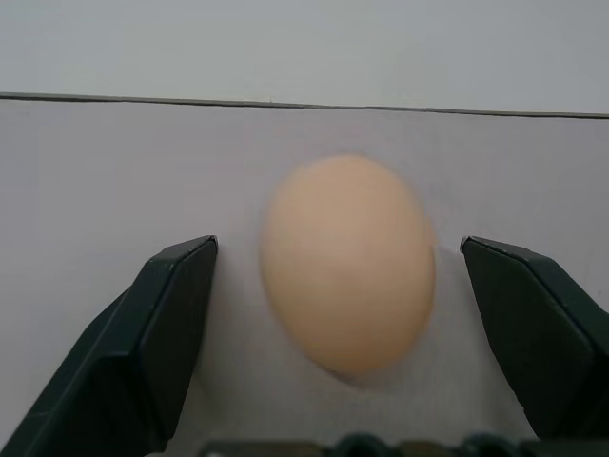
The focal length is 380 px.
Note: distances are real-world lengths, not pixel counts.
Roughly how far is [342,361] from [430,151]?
0.266ft

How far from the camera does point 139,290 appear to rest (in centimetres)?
6.7

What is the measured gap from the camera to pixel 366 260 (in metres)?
0.080

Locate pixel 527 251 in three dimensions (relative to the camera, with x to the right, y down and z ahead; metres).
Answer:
(0.049, 0.005, 0.081)

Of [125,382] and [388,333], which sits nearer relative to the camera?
[125,382]

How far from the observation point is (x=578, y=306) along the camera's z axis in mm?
64

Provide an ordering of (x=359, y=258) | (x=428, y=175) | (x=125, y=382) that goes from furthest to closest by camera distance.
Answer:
(x=428, y=175) > (x=359, y=258) > (x=125, y=382)

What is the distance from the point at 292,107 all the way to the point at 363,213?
67 millimetres

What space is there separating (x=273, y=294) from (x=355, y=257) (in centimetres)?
2.2

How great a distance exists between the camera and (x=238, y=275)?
0.316 ft

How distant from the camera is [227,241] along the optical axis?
0.100m

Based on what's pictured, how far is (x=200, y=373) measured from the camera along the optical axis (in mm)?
87

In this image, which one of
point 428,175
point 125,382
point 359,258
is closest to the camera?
point 125,382

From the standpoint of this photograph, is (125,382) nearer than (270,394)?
Yes

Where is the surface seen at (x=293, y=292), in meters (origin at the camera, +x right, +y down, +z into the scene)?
(-0.003, 0.014, 0.084)

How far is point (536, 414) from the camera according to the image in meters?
0.070

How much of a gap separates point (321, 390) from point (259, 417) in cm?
1.5

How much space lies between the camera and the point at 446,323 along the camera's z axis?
95mm

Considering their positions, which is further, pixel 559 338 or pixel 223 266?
pixel 223 266

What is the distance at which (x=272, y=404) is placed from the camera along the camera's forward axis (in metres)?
0.085

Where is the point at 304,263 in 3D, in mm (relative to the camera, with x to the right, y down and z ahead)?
(0, 7, 82)

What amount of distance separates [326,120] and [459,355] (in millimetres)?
86
